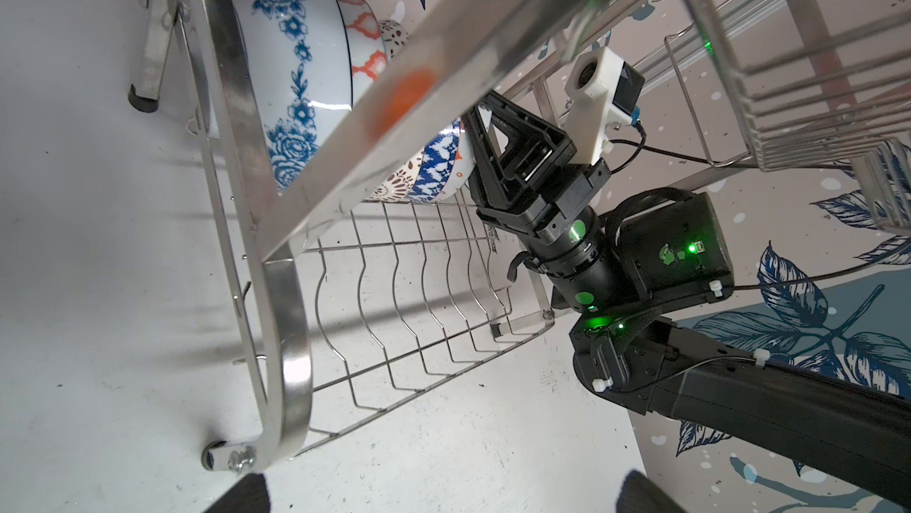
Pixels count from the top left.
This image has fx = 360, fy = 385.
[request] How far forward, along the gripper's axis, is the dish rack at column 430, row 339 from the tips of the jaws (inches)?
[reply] Roughly 9.6 inches.
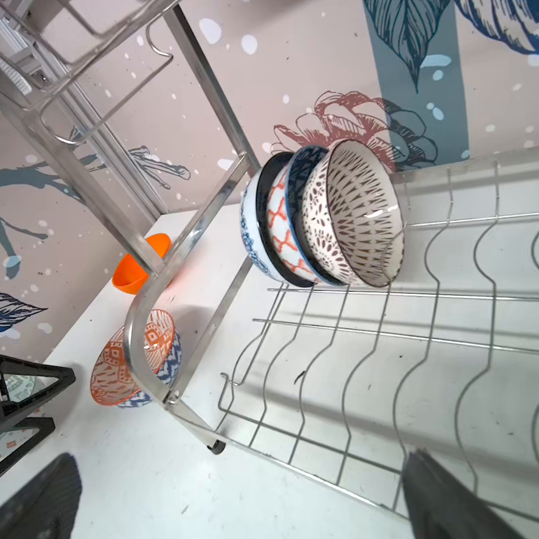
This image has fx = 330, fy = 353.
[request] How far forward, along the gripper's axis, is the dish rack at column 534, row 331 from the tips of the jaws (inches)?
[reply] Roughly 5.4 inches.
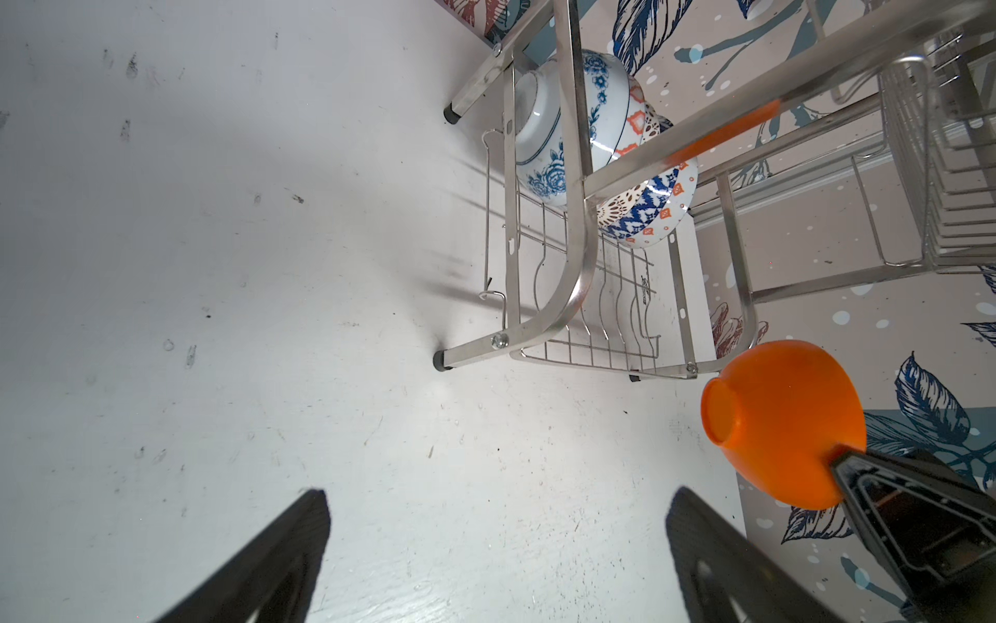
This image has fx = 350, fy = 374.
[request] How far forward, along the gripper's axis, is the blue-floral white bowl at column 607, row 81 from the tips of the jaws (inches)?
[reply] Roughly 9.1 inches.
